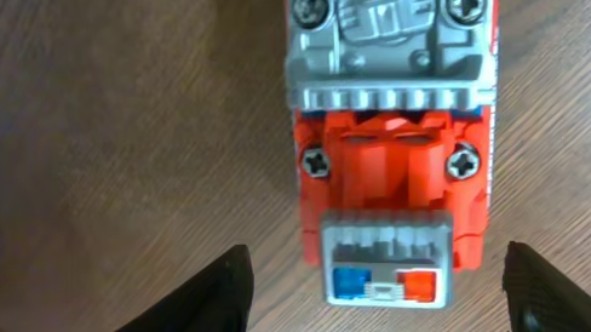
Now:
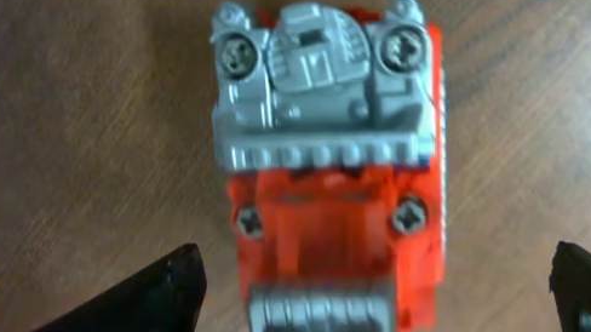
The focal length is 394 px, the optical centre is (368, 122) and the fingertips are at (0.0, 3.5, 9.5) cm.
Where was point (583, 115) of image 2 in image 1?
out of view
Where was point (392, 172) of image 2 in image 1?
[450, 120]
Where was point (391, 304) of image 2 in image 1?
[450, 238]
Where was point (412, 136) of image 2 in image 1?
[472, 84]
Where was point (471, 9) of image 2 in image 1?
out of view
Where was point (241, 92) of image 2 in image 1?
[312, 41]
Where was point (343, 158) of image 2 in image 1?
[406, 103]
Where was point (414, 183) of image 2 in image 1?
[469, 131]
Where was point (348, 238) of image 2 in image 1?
[408, 177]
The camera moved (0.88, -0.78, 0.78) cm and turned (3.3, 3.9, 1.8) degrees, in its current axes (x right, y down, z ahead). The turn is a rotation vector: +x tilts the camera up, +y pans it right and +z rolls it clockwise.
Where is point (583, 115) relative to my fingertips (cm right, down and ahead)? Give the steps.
Same point in image 1: out of view, so can't triangulate
Depth ≈ 15.4 cm
Right of the camera = (x - centre x) × depth / focal length = (583 - 368) × 15.4 / 394 = 8.4 cm
Down from the camera = (y - centre y) × depth / focal length = (115 - 122) × 15.4 / 394 = -0.3 cm
Offset = (right, down, depth) - fingertips = (8.4, -0.3, 15.4) - (0.0, 3.5, 9.5) = (8.4, -3.8, 5.9) cm
Between the fingers? no
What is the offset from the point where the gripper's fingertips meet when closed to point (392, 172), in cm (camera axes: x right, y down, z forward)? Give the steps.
Same point in image 1: (450, 120)
Lens distortion: small
Corrected for the turn = (450, 120) rotated by (-3.3, -3.9, -1.8) degrees = (423, 140)
Shift in y = 140 - 172 = -32 px
Pixels from centre = 140 - 122 = 18 px
Depth = (focal length × move down - pixels from centre × move ahead) / shift = (394 × (-0.78) - 18 × 0.78) / (-32) = (-307.32 - 14.04) / (-32) = -321.36 / (-32) = 10.0 cm
Right of the camera = (x - centre x) × depth / focal length = (392 - 368) × 10.0 / 394 = 0.6 cm
Down from the camera = (y - centre y) × depth / focal length = (172 - 122) × 10.0 / 394 = 1.3 cm
Offset = (right, down, depth) - fingertips = (0.6, 1.3, 10.0) - (0.0, 3.5, 9.5) = (0.6, -2.2, 0.5) cm
Between the fingers? maybe
